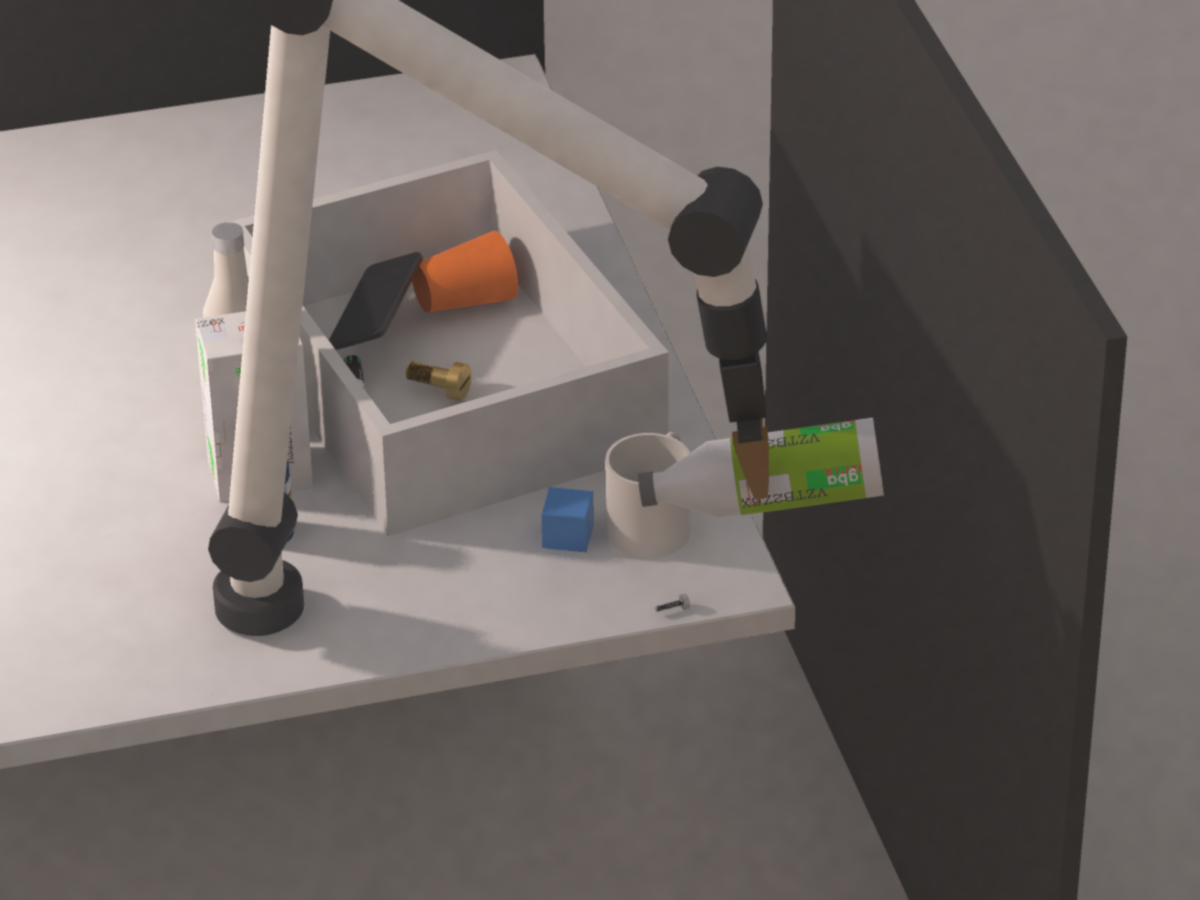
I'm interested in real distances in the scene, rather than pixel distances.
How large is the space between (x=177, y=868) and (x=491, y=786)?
39.3cm

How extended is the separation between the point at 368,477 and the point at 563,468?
19.2 cm

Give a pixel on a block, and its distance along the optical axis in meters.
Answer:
[567,519], 3.628 meters

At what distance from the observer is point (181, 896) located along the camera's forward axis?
14.778ft

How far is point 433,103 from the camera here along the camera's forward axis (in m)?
4.29

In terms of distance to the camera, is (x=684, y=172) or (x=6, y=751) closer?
(x=684, y=172)

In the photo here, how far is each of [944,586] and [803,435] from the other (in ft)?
2.80

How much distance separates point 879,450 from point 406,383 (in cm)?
66.7

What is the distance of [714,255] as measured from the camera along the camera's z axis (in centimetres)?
313.3

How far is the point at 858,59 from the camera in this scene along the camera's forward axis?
4121mm

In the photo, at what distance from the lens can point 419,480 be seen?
365.2 centimetres

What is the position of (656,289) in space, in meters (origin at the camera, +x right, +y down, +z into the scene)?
(0.081, -0.229, 5.479)

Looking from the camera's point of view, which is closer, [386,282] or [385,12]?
[385,12]

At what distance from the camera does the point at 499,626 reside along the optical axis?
356.5 cm

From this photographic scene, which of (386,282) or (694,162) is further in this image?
(694,162)

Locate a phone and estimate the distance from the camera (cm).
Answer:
(375, 301), 388.0 cm

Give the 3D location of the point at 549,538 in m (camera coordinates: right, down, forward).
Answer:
(-0.048, 0.084, 3.646)

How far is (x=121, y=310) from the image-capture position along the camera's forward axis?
397.5cm

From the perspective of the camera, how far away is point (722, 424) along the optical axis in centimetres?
522.3
